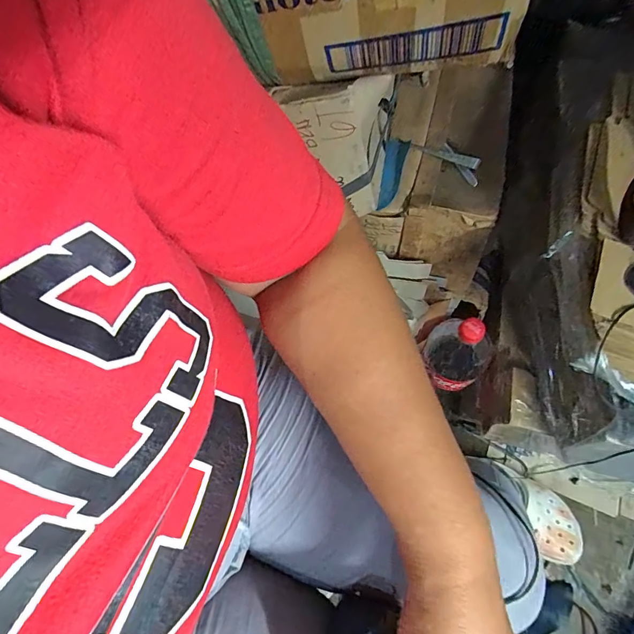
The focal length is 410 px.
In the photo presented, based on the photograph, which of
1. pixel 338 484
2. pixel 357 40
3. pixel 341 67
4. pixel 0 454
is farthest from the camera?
pixel 341 67

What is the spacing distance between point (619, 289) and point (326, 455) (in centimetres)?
29.1

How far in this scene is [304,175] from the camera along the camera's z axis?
214 mm

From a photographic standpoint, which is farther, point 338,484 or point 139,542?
point 338,484

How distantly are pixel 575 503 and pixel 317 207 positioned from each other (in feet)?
2.482

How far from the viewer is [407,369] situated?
0.724 ft

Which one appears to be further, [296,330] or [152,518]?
[296,330]

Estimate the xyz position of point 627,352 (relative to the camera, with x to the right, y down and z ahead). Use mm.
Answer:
(266, 30, 348)

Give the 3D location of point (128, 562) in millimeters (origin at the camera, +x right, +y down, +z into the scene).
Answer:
(-66, 86, 142)

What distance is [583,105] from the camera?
0.487 m

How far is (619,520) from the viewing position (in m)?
0.687

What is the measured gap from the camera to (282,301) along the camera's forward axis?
246 mm

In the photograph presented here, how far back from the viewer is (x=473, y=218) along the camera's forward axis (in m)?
0.490

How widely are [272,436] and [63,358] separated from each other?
0.654ft

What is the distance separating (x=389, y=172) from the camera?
21.38 inches

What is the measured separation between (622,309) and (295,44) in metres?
0.370

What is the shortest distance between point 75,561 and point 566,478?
802mm

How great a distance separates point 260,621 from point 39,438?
0.238m

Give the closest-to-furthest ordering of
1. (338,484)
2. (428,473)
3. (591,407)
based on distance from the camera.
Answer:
(428,473) < (338,484) < (591,407)

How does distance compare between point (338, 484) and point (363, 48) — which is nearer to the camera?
point (338, 484)

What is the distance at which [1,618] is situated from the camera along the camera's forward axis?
121 millimetres

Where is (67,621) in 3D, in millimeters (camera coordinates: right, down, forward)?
(-79, 96, 128)

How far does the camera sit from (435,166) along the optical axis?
1.766 feet
